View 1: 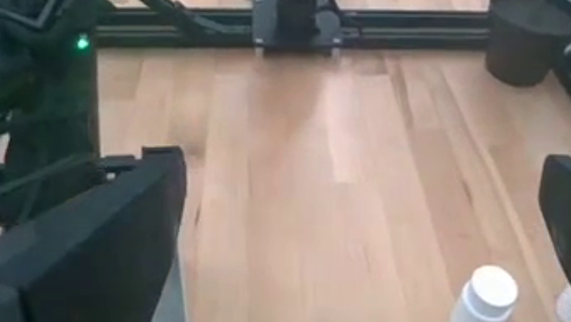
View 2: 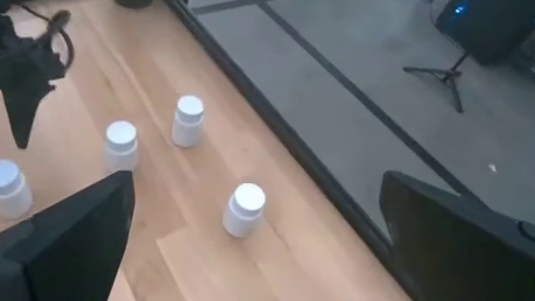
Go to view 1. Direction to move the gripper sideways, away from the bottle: left.
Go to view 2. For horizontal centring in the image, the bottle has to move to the right.
